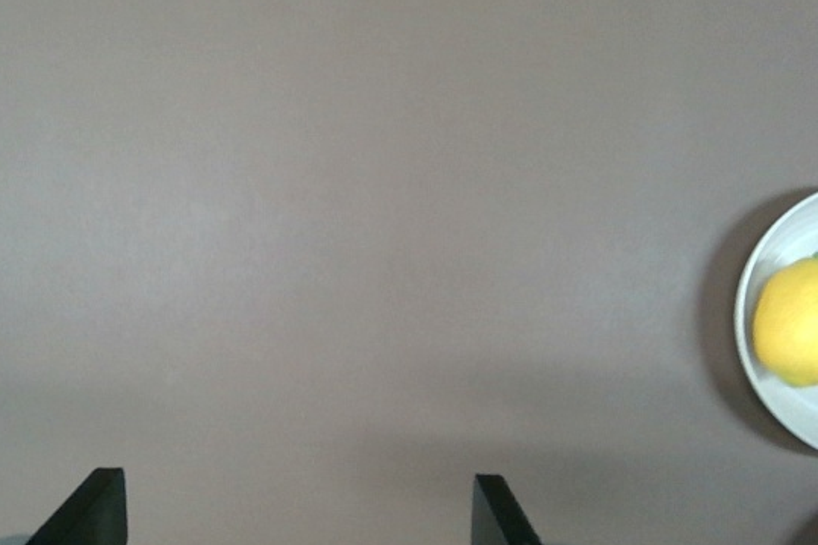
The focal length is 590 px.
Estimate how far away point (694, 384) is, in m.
0.428
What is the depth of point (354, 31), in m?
0.441
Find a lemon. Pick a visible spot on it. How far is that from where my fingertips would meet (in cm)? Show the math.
Where the fingertips would meet: pixel (300, 502), depth ≈ 16.4 cm
Lemon: pixel (789, 324), depth ≈ 37.0 cm
Forward = object depth - fingertip depth = 37.0 - 16.4 = 20.6 cm
Right of the fingertips ≈ 29.8 cm
Down from the fingertips ≈ -3.4 cm
Distance = √(forward² + right² + down²) = √(20.6² + 29.8² + (-3.4)²) = 36.4 cm
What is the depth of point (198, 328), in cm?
43.6
